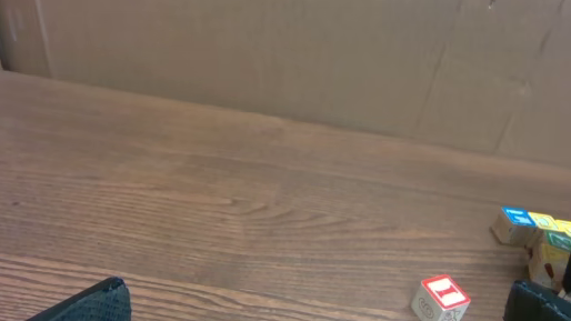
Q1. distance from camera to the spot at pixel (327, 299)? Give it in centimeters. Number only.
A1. 29.8

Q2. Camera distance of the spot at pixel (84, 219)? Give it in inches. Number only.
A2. 13.8

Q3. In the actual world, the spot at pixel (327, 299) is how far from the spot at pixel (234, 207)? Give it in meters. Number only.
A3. 0.146

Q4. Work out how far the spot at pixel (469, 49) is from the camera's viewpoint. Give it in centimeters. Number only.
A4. 53.5

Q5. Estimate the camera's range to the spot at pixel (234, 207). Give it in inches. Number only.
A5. 15.5

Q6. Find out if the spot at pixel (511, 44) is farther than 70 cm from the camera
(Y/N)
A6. N

